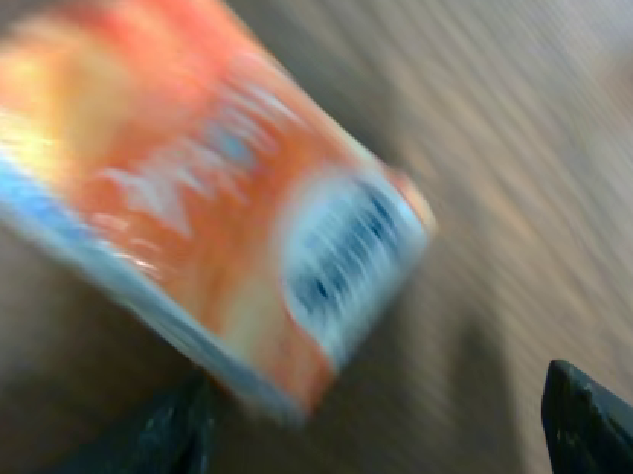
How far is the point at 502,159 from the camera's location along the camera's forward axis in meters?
0.164

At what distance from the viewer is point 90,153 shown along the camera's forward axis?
0.254 feet

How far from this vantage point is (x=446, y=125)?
0.512 ft

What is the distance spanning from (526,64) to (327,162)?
0.435 ft

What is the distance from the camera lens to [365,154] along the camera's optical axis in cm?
10.2

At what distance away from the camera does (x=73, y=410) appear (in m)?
0.094

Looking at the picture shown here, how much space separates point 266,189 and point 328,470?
0.065m

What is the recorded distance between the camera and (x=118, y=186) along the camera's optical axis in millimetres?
78

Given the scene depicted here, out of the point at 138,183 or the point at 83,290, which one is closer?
the point at 138,183

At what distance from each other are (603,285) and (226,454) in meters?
0.143

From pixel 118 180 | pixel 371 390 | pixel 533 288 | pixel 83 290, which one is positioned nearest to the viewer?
pixel 118 180

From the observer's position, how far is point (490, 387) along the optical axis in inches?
5.36

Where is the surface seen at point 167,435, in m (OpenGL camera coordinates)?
(-0.023, -0.031, -0.081)

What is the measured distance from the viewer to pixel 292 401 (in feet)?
0.293

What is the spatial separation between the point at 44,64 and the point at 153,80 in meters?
0.015

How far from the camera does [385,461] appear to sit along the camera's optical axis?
0.383 ft

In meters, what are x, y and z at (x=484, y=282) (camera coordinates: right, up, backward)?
(0.051, -0.014, -0.145)

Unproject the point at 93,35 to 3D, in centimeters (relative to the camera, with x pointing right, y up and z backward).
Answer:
(-3.5, 3.2, -8.2)

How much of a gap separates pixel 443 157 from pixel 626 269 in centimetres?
9.2

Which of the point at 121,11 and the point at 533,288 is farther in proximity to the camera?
the point at 533,288

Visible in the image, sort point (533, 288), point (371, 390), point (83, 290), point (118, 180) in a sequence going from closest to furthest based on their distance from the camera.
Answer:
1. point (118, 180)
2. point (83, 290)
3. point (371, 390)
4. point (533, 288)

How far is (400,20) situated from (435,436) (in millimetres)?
128

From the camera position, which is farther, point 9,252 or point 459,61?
point 459,61
